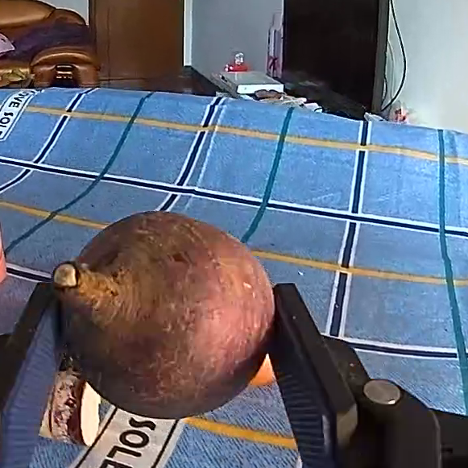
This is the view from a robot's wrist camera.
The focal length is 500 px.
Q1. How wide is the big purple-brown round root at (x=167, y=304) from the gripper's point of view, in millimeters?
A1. 44 millimeters.

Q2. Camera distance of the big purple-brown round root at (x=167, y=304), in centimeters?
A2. 9 centimeters.

